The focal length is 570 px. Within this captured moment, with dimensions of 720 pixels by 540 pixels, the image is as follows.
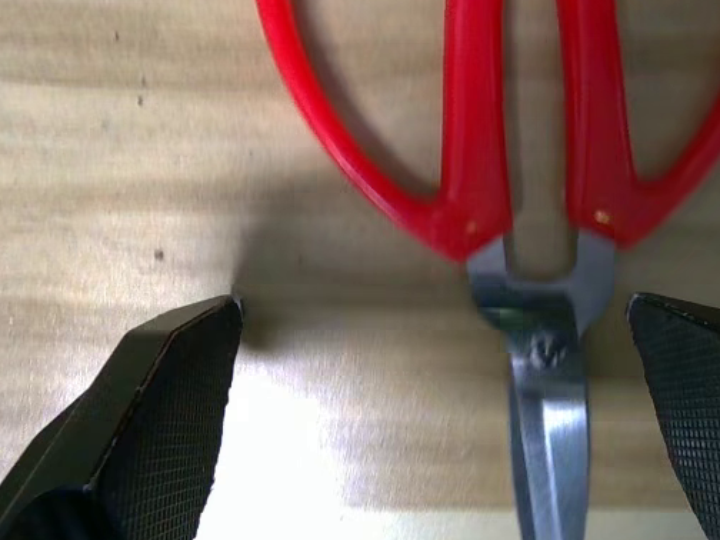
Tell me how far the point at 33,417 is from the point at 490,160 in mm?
98

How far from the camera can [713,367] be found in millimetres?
75

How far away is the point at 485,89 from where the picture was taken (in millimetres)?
95

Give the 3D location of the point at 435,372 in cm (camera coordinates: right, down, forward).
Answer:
(1.4, 2.0, 10.8)

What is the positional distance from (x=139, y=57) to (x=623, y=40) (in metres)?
0.086

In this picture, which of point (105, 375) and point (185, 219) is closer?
point (105, 375)

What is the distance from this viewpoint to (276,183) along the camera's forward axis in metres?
0.102

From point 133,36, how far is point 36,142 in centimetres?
2.6

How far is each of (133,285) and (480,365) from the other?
0.066m

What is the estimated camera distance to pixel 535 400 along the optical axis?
0.100 metres

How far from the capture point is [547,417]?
100 millimetres

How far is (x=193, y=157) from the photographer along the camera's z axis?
10.1cm

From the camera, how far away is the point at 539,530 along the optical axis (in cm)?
10.3

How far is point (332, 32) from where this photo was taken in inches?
3.85

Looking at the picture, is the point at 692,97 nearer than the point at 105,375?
No

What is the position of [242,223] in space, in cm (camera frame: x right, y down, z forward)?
(-2.1, -0.8, 10.3)

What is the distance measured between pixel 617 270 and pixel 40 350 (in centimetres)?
10.8

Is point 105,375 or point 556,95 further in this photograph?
point 556,95

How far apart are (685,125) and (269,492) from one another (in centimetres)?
10.6

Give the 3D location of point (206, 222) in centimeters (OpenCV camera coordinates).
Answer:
(-2.8, -0.9, 10.3)

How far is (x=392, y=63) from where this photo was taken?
0.324 feet
